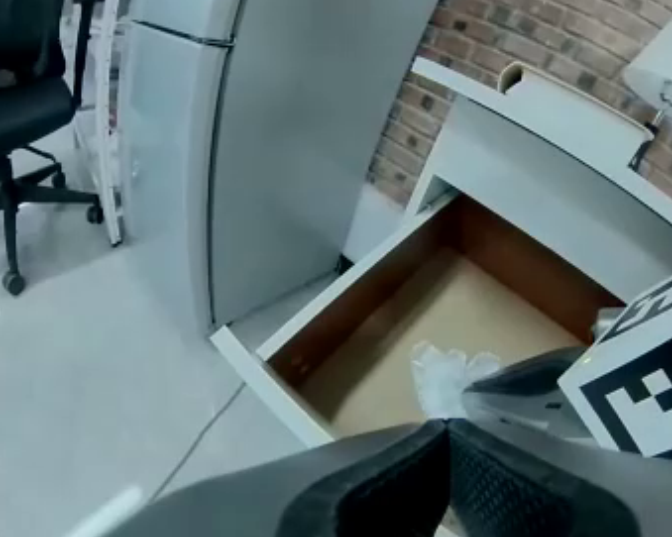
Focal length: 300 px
closer to camera (the surface at [599, 274] vs the surface at [522, 8]): the surface at [599, 274]
depth reading for the surface at [458, 274]: 0.370 m
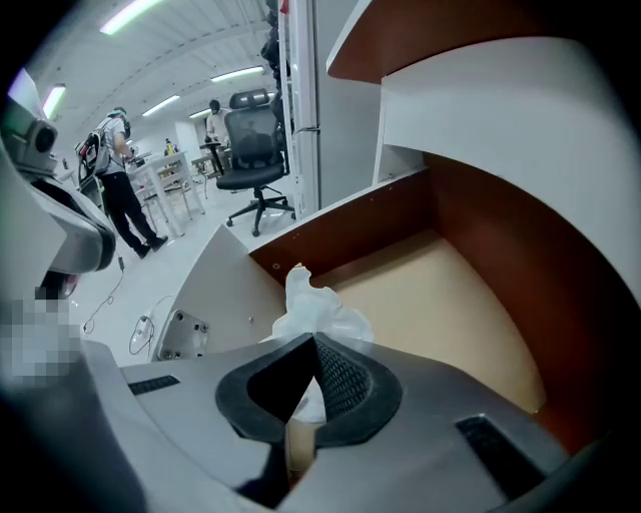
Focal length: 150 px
closer to camera (the surface at [450, 266] vs the surface at [238, 212]): the surface at [450, 266]
depth reading for the surface at [447, 261]: 0.166 m
